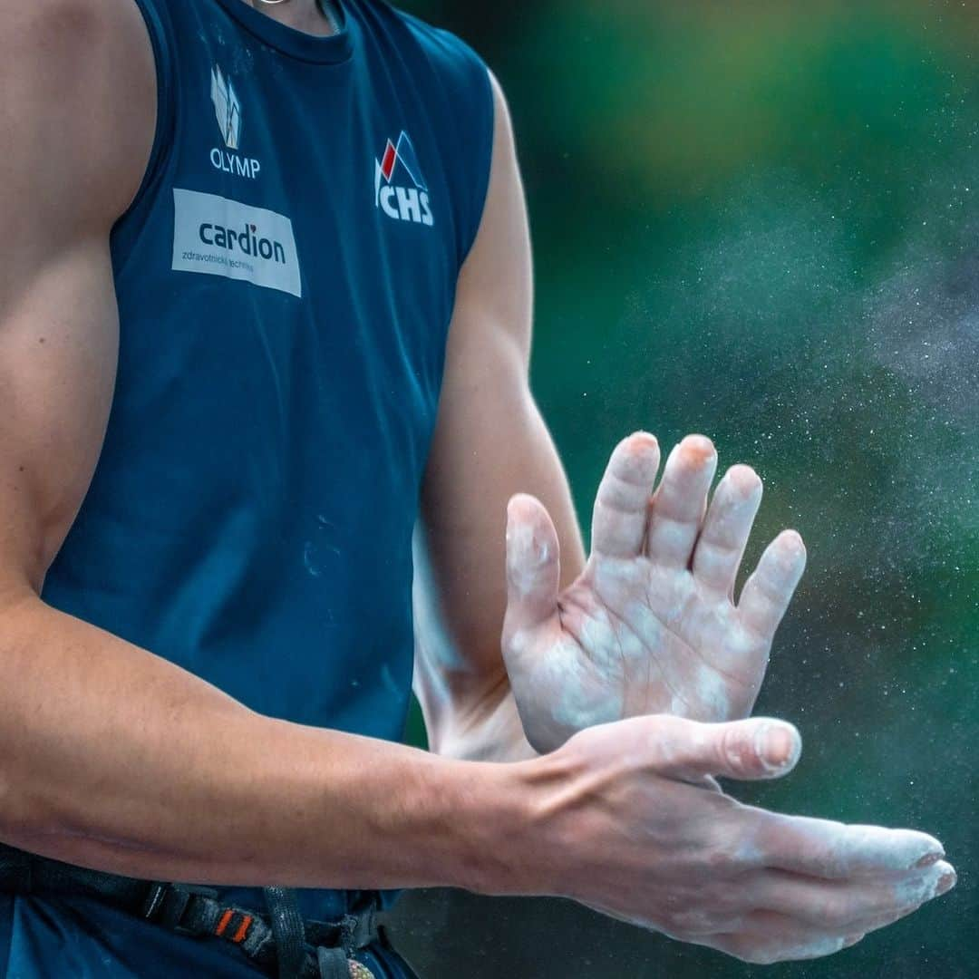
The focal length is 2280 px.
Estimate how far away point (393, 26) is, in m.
1.62
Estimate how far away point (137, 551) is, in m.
1.32
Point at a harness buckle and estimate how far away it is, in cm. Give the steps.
Pixel: (173, 905)
Edges: (141, 914), (217, 893)
Apparent span = √((217 − 141)² + (914 − 893)²) = 79 px
Physical span ≈ 4.5 cm
Distance from the camera = focal length × physical span ÷ apparent span = 2280 × 4.5 ÷ 79 = 129.9 cm
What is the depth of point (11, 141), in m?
1.23
